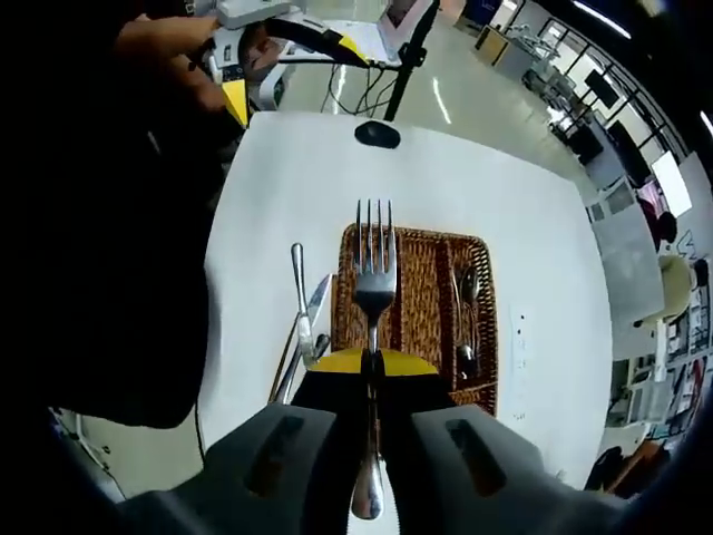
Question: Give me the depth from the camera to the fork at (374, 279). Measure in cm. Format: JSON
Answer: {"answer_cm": 14.4}

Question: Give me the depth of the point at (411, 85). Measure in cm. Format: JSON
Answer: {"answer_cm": 214.2}

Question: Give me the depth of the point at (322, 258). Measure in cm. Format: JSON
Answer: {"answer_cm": 37.5}

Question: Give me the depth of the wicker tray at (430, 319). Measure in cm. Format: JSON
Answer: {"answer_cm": 36.6}

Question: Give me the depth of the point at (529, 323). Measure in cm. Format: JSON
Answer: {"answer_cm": 40.9}

